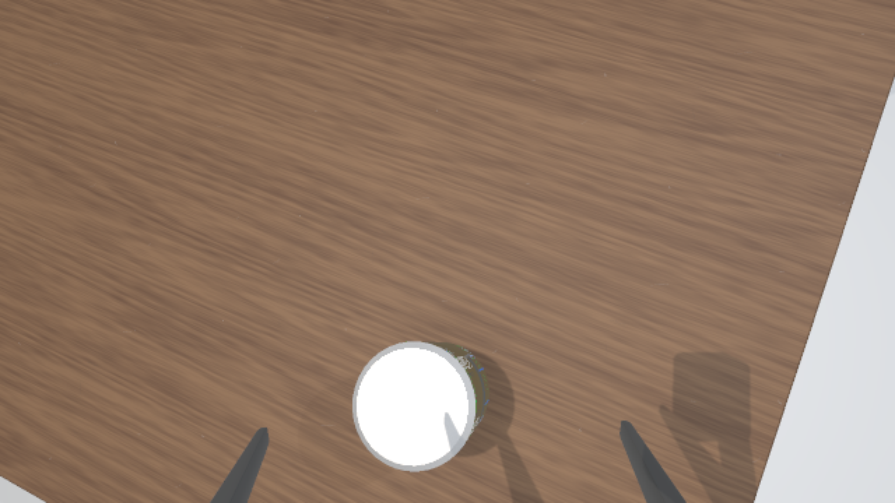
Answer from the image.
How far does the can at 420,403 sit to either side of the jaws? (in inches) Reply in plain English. The TCP must translate sideways to align with the can at 420,403, by 0.5 in left.
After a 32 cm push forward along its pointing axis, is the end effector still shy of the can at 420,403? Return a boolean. False
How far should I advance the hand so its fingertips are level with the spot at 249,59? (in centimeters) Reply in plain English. Only counting the approach direction, the spot at 249,59 is forward of the fingertip plane by 40.4 cm.
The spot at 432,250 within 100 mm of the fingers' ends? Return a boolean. False
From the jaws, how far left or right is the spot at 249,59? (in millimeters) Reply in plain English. Centering the tool tip on the spot at 249,59 calls for a sideways translation of 174 mm left.
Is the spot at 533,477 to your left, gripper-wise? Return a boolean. False
